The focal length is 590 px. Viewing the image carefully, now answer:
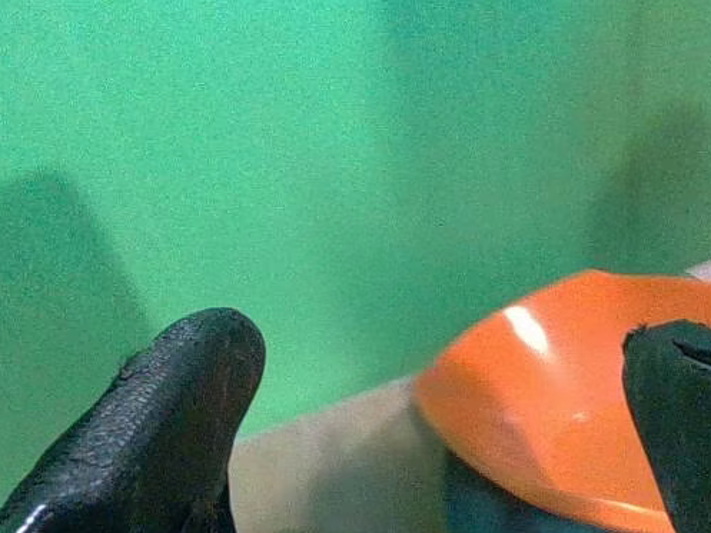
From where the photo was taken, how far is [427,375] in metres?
0.285

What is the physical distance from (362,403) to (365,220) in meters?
0.127

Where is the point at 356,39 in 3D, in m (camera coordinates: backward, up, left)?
(-0.274, 0.105, -0.001)

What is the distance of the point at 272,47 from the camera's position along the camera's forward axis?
10.53 inches

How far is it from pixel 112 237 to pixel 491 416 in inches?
8.06

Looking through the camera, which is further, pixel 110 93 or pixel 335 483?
pixel 335 483

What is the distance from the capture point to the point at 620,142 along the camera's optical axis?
1.080ft

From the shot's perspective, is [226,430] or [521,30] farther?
[521,30]

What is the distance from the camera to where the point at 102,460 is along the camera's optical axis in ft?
0.201

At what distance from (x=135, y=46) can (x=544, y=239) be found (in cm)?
24.0

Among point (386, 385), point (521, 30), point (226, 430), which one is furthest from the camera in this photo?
point (386, 385)

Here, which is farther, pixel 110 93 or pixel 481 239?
pixel 481 239

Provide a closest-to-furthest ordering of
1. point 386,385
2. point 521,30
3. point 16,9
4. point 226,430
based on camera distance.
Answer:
point 226,430 < point 16,9 < point 521,30 < point 386,385

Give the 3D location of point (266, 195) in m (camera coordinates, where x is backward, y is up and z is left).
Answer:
(-0.299, 0.036, 0.044)

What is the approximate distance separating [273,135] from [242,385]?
21.1 centimetres

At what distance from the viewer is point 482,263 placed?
0.348 meters

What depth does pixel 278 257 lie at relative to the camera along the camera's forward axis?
1.036 feet

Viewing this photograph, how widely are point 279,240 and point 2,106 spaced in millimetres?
132

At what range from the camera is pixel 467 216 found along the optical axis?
0.330 metres

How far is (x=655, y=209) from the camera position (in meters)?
0.357

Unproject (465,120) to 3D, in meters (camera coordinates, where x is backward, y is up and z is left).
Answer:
(-0.303, 0.076, -0.057)

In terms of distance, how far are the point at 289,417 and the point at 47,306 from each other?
0.151 meters

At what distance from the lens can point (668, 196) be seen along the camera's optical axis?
355mm
